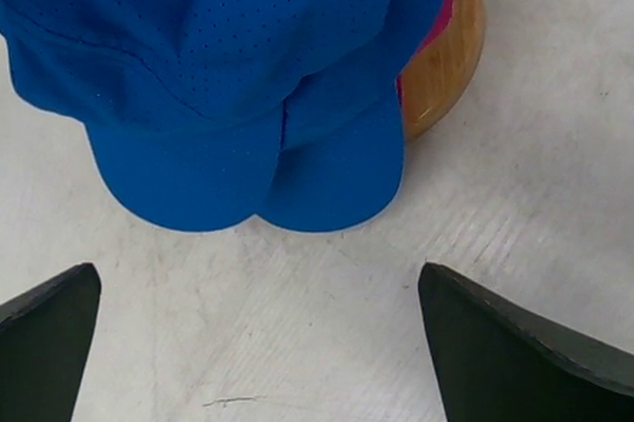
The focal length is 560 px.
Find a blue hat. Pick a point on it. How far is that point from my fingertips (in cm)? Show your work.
Where the fingertips would meet: at (256, 280), depth ≈ 14.9 cm
Blue hat: at (223, 17), depth ≈ 16.6 cm
Forward = object depth - fingertip depth = 16.6 - 14.9 = 1.7 cm
Right of the fingertips ≈ -1.0 cm
Down from the fingertips ≈ -7.6 cm
Distance = sqrt(forward^2 + right^2 + down^2) = sqrt(1.7^2 + (-1.0)^2 + (-7.6)^2) = 7.9 cm
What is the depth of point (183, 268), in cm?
41.1
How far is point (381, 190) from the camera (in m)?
0.299
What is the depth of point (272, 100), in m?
0.201
